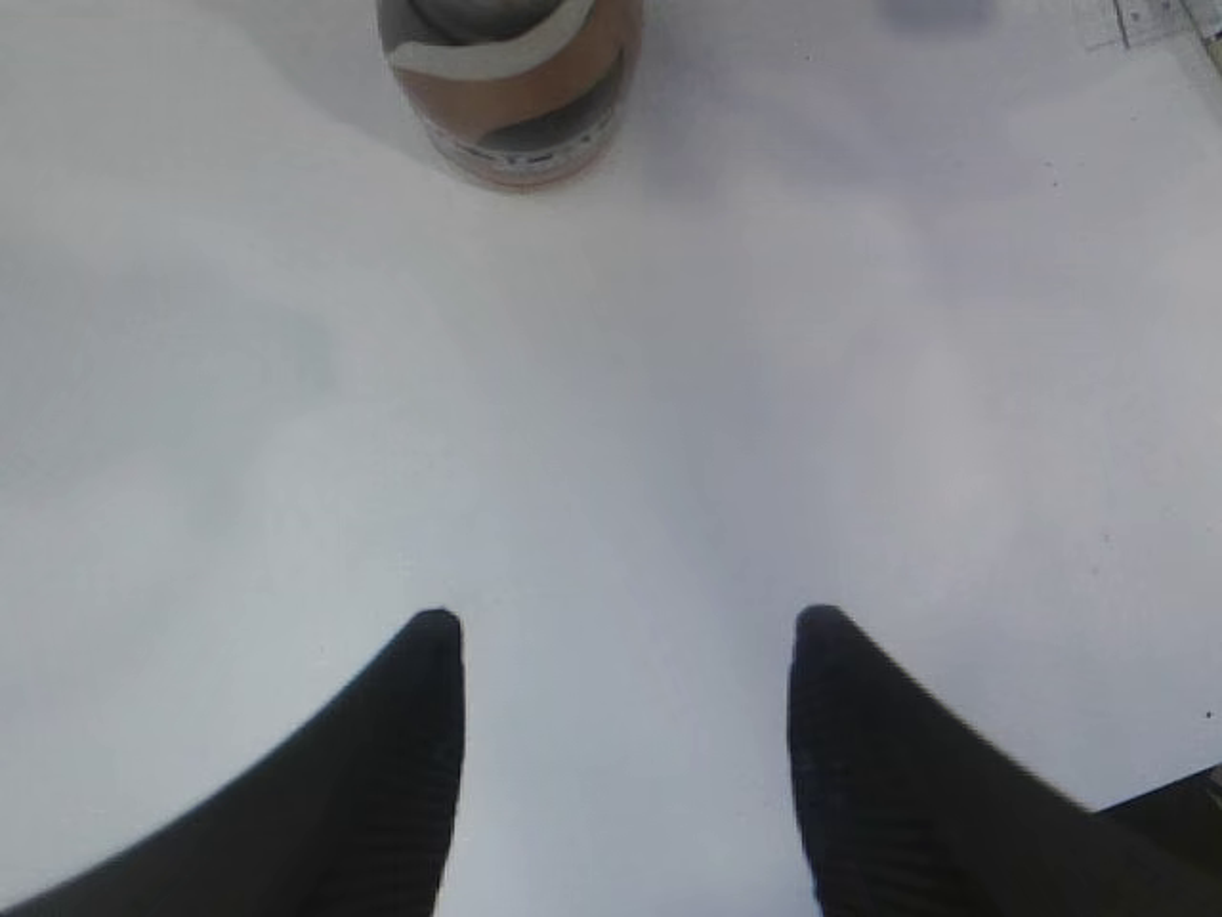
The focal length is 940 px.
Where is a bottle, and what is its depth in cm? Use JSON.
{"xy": [516, 85], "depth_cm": 18.9}
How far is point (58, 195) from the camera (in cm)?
27.8
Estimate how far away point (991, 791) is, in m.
0.078
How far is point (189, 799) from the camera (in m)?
0.294
